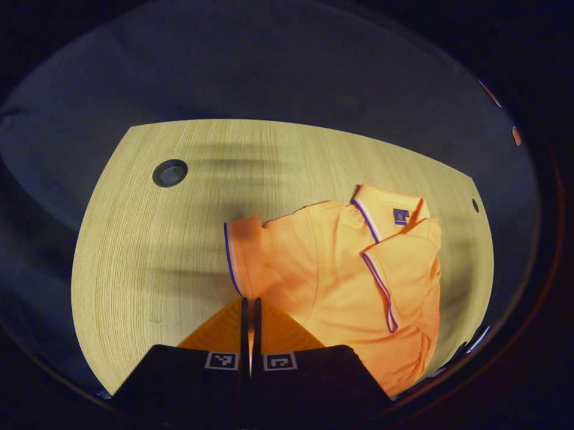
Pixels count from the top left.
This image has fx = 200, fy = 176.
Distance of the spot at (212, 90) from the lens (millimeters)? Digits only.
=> 226
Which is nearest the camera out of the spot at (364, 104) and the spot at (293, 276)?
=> spot at (293, 276)
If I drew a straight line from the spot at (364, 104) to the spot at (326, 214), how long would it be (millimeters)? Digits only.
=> 237
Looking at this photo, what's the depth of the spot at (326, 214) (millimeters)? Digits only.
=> 261
